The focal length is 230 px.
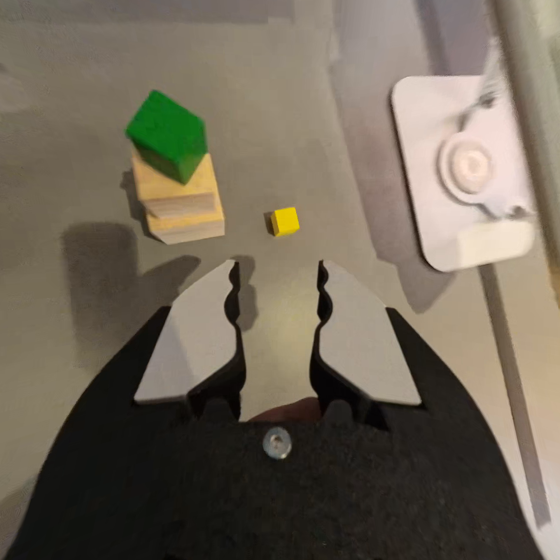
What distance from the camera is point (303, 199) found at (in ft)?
0.791

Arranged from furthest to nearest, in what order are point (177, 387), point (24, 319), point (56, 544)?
point (24, 319) > point (177, 387) > point (56, 544)

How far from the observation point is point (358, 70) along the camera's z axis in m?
0.261

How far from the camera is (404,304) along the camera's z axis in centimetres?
26.2

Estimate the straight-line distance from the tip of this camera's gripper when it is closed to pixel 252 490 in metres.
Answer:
0.112

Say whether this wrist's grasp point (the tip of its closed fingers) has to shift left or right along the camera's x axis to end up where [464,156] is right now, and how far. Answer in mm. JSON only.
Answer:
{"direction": "right", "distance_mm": 214}

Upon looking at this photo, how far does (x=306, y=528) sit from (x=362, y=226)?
0.252 metres

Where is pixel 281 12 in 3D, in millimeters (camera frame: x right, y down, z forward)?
(2, -277, 243)

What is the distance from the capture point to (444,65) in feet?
0.945

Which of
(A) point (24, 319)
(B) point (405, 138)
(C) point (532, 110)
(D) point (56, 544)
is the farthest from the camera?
(B) point (405, 138)

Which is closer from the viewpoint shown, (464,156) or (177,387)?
(177,387)

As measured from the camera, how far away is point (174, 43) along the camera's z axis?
218mm

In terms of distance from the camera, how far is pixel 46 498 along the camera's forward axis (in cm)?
4.5

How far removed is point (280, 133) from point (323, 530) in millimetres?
276

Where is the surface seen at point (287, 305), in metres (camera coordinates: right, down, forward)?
(0.007, 0.025, 0.233)

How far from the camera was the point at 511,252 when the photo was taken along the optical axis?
29.3 centimetres

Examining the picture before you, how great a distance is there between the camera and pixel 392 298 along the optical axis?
259 mm

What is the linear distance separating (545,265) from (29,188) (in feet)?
1.863

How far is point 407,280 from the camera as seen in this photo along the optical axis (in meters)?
0.264

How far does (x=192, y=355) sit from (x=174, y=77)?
10.43 inches

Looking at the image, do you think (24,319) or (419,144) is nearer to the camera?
(24,319)

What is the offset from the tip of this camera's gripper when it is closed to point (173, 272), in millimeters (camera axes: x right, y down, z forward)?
(-95, 3, 68)

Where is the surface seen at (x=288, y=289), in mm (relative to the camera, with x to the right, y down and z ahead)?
(9, 10, 234)

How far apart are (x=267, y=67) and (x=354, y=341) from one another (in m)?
0.288

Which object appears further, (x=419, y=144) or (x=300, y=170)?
(x=419, y=144)

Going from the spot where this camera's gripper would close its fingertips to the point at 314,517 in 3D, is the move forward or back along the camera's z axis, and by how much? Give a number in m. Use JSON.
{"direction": "back", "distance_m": 0.103}

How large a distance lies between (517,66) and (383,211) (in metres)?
0.133
